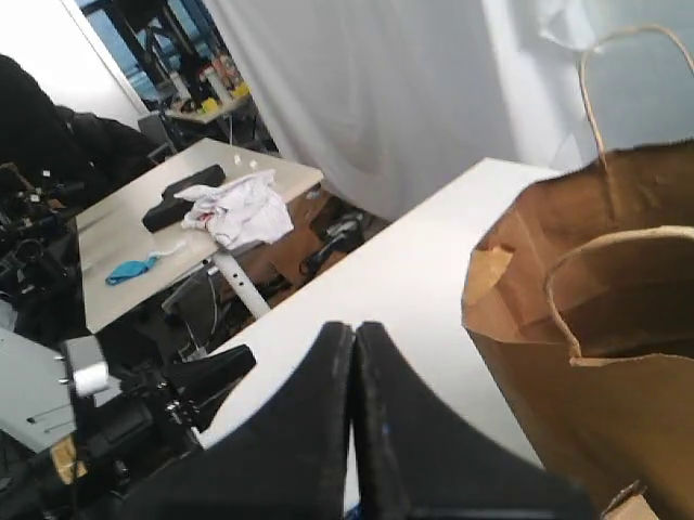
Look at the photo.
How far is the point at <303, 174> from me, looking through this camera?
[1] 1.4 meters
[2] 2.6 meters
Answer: [1] 1.4 meters
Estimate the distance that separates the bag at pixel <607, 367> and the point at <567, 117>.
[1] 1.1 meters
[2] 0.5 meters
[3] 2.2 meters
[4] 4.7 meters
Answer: [1] 1.1 meters
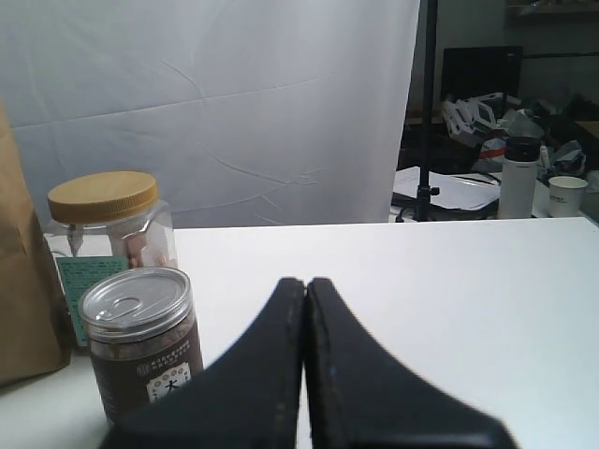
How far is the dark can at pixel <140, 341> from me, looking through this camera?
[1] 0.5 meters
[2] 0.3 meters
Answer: [2] 0.3 meters
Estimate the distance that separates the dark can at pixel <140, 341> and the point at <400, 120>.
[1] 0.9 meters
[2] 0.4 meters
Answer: [1] 0.9 meters
